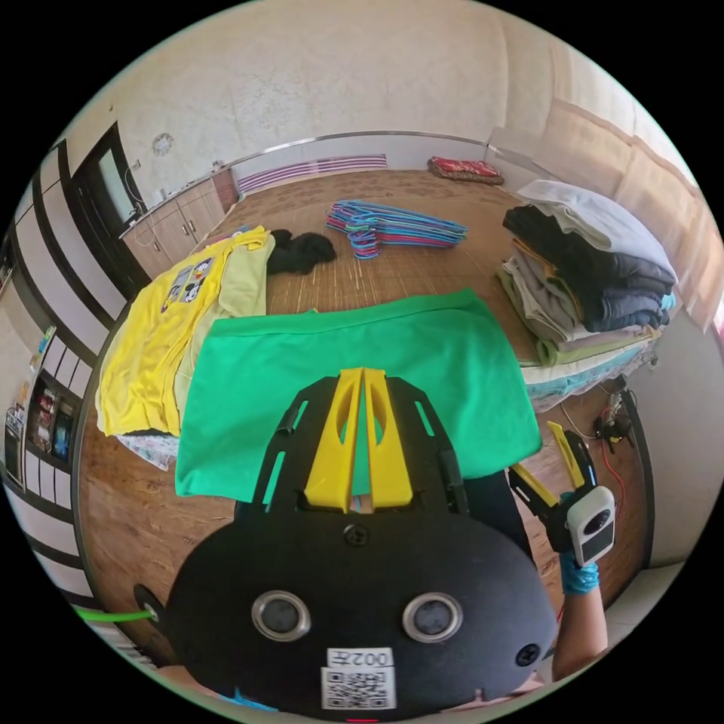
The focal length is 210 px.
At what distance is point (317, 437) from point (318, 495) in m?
0.024

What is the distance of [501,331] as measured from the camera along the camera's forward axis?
0.377 m

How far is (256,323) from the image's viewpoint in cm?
37.4

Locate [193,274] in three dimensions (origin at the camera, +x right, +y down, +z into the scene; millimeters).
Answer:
(-575, -313, 529)

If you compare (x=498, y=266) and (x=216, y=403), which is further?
(x=498, y=266)

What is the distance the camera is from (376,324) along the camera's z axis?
39.3cm

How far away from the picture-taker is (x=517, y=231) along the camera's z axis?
35.2 centimetres

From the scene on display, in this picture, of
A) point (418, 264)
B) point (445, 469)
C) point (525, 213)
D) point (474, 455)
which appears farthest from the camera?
point (418, 264)

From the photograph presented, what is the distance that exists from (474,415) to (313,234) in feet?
1.954

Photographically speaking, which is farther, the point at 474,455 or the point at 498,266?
the point at 498,266

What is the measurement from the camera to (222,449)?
249mm

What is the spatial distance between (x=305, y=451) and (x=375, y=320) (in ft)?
1.152

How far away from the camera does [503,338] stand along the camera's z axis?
1.205 feet

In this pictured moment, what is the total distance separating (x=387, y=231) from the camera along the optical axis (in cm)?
54.9

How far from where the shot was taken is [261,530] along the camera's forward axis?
0.044 metres

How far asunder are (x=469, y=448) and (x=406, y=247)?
59.2 centimetres

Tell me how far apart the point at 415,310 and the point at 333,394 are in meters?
0.353

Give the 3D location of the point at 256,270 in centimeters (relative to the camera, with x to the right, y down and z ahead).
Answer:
(-28.1, -25.2, 47.5)

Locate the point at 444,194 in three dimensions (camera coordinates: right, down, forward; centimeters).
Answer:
(47.9, -105.0, 98.2)

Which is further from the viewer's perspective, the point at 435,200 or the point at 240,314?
the point at 435,200

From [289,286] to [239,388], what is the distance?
0.319 m

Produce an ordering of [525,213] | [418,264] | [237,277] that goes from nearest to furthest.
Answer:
[525,213] → [237,277] → [418,264]

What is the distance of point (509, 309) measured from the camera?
1.478 ft
